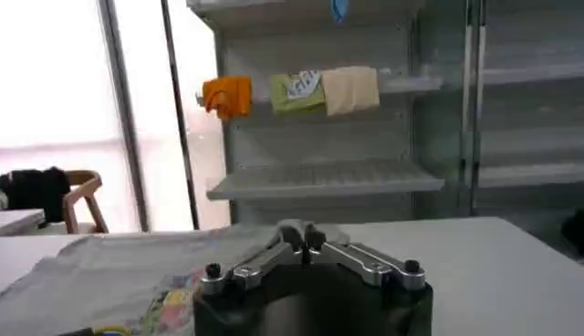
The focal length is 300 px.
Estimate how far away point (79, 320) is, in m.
0.38
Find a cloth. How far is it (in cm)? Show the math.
Position in the image: (349, 83)
Endpoints: (324, 93), (377, 85)
Size in the image = sqrt((377 - 324)**2 + (93 - 85)**2) = 54 px
Real size ~ 18.5 cm
Distance = focal length * real size / size in the image = 300 * 18.5 / 54 = 102.8 cm
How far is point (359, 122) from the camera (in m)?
1.46
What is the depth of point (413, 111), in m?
1.41
